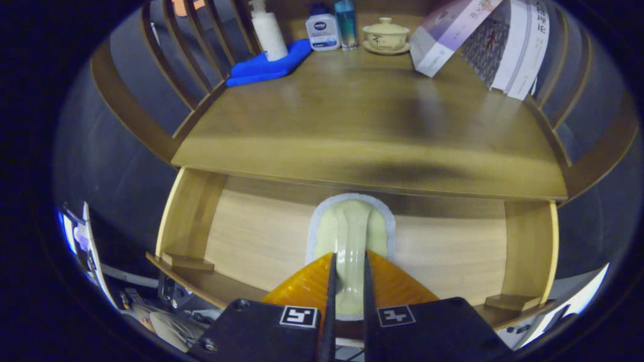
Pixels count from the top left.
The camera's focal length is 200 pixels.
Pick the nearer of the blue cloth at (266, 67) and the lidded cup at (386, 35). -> the lidded cup
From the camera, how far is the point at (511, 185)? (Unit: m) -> approximately 0.119 m
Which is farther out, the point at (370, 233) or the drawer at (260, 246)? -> the drawer at (260, 246)
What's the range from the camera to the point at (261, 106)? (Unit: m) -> approximately 0.249 m
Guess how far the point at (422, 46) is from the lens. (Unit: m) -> approximately 0.198 m
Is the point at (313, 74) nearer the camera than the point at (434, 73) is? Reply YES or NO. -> NO
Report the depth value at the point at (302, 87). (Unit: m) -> approximately 0.255 m
